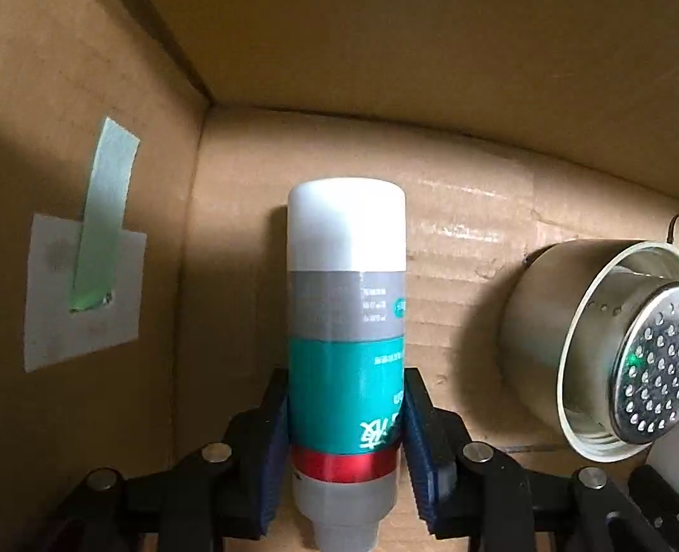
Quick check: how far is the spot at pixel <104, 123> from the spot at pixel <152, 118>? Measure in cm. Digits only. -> 2.1
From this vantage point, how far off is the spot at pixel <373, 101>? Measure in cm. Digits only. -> 10.8
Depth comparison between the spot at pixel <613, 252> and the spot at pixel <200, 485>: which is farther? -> spot at pixel <613, 252>
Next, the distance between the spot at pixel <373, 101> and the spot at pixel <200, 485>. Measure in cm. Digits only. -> 10.9
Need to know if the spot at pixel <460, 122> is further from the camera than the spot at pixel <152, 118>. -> yes
